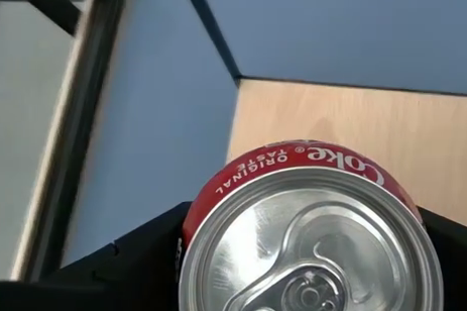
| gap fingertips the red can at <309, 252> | 0.04 m |
